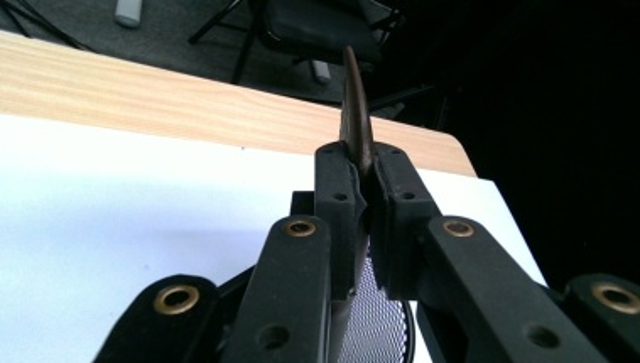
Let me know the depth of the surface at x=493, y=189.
I'd say 20.6 inches.
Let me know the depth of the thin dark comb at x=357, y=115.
I'd say 4.2 inches.
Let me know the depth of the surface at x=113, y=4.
I'd say 48.3 inches.
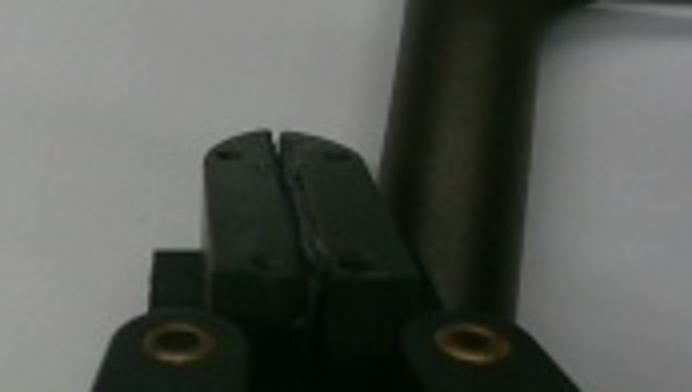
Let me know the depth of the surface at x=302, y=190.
I'd say 3.3 inches.
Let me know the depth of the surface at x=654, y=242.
I'd say 4.8 inches.
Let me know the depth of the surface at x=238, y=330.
I'd say 2.7 inches.
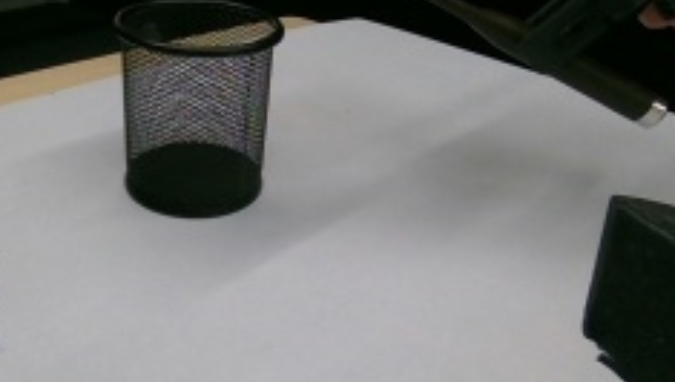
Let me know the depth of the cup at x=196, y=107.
I'd say 12.2 inches.
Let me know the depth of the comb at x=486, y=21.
I'd say 14.2 inches.
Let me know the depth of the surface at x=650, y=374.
I'd say 3.7 inches.
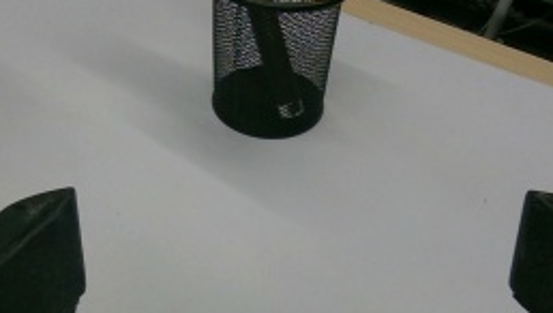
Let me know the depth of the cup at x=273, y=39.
I'd say 10.7 inches.
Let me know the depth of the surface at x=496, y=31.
I'd say 64.8 inches.
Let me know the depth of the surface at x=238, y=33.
I'd say 10.8 inches.
